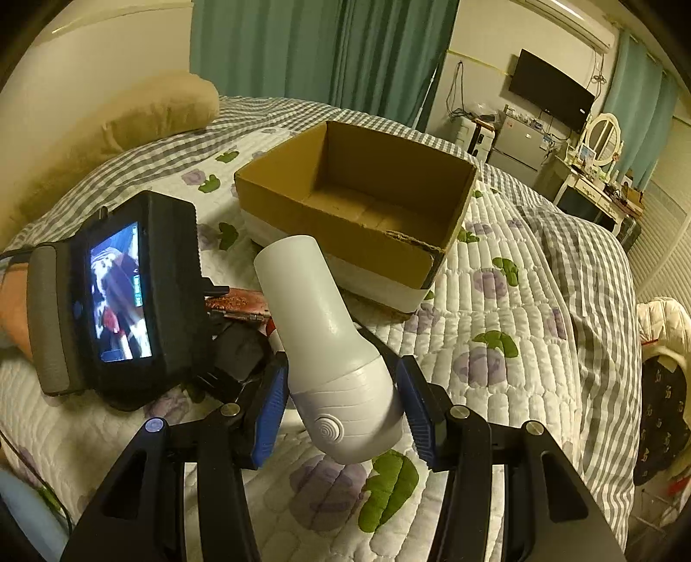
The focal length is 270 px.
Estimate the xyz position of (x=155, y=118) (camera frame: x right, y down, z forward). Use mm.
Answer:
(-292, -264, 267)

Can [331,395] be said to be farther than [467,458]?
Yes

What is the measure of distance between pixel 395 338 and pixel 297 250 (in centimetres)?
19.1

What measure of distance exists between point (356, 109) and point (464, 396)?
257.6 centimetres

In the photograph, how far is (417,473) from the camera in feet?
0.370

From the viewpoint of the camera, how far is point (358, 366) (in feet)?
0.308

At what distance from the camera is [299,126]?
54.8 cm

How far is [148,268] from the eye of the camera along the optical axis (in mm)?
88

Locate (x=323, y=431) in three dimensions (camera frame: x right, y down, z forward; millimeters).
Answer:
(-8, 52, 89)

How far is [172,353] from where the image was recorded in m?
0.090

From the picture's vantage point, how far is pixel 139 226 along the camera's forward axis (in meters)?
0.089

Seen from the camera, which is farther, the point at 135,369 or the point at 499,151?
the point at 499,151

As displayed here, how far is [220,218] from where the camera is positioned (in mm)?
323

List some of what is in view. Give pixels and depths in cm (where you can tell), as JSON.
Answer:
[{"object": "cardboard box", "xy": [359, 216]}, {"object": "tan pillow", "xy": [143, 117]}, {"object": "quilted floral cover", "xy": [497, 346], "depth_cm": 19.4}]

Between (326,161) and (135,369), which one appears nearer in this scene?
(135,369)

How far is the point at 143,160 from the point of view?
0.854 ft

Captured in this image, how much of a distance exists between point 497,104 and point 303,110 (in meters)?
1.940

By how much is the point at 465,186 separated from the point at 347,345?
302 millimetres
